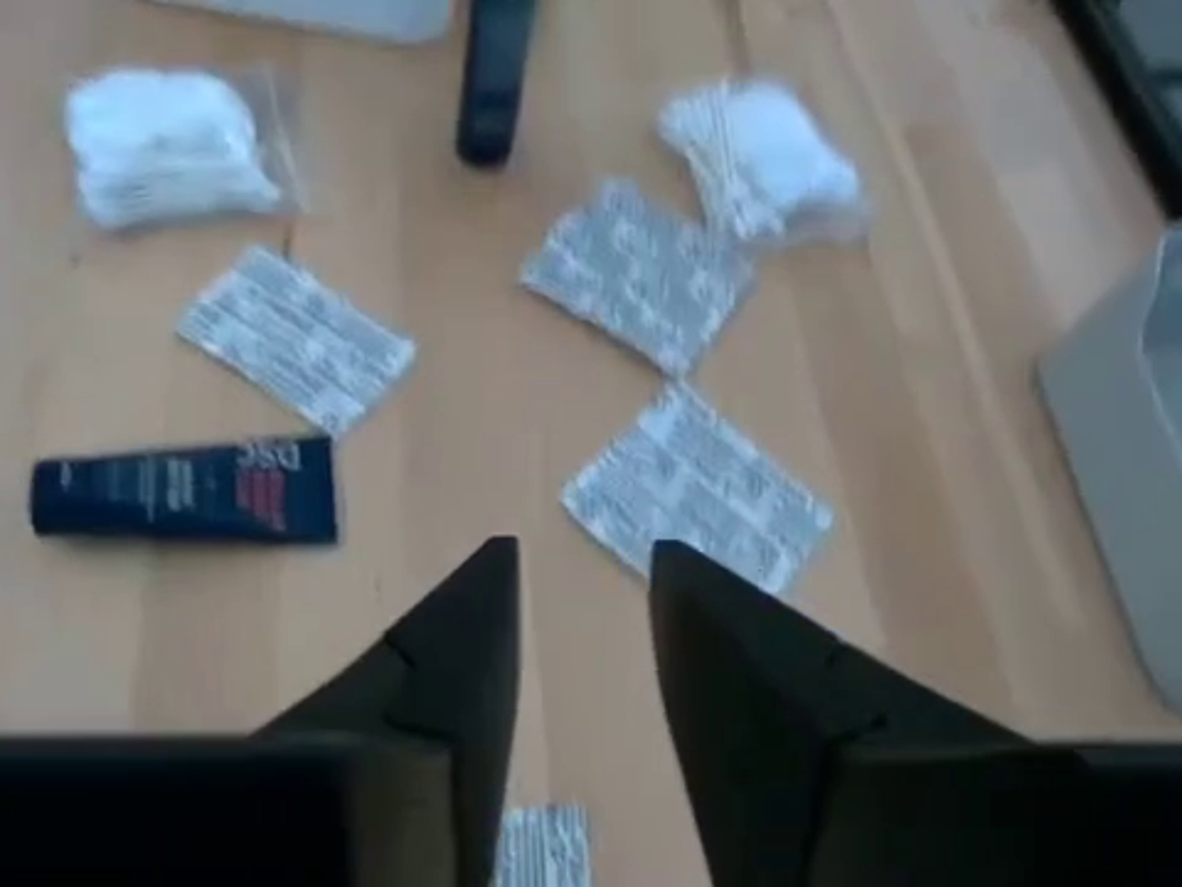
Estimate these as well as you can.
gripper aperture needed for the small dark tube at pixel <245, 491>? 3.2cm.
